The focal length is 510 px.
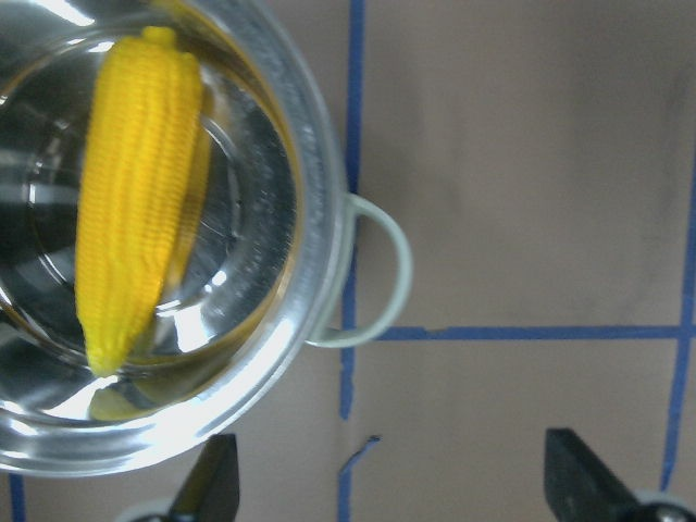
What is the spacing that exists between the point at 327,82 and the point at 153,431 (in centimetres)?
23.6

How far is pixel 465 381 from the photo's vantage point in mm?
365

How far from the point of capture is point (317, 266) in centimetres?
22.0

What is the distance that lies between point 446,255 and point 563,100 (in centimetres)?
13.0

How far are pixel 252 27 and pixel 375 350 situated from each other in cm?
22.8

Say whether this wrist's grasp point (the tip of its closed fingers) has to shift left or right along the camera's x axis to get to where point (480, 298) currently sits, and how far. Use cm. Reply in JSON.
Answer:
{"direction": "right", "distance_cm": 8.0}

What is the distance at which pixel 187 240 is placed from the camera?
0.317 m

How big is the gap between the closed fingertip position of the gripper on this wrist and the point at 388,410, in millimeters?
212

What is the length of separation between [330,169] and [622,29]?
10.01 inches

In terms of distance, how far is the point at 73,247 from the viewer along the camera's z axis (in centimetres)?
31.8

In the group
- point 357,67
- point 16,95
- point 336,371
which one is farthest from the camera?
point 336,371

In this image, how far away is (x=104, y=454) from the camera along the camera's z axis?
0.227 m

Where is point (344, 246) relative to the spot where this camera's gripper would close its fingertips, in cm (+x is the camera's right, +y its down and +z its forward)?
(-1.5, -6.5, 6.3)

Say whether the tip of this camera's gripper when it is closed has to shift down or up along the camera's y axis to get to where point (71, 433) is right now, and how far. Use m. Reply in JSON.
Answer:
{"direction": "down", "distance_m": 0.020}

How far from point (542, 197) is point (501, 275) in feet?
0.198

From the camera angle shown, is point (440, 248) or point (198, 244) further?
point (440, 248)

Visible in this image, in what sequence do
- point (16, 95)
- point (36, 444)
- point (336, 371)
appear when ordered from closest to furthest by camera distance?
1. point (36, 444)
2. point (16, 95)
3. point (336, 371)

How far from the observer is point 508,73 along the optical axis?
1.108 ft

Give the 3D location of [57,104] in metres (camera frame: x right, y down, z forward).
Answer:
(-0.174, -0.094, 0.299)

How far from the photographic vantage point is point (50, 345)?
0.961 feet

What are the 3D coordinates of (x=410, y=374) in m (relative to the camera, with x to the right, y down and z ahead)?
(0.044, 0.080, 0.363)

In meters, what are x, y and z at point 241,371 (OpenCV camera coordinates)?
(-0.049, 0.049, 0.229)

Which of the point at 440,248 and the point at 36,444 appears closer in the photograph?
the point at 36,444

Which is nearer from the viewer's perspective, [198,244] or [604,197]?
[198,244]

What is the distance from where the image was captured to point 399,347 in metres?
0.360

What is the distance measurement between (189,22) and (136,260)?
11.8cm

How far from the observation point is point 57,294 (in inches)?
12.33
